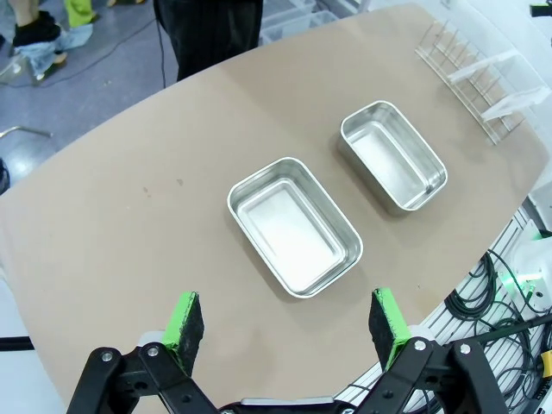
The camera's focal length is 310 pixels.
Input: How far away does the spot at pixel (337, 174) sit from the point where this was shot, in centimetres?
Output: 50.9 centimetres
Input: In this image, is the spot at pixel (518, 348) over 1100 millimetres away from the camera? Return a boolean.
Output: false
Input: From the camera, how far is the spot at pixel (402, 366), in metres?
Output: 0.081 metres
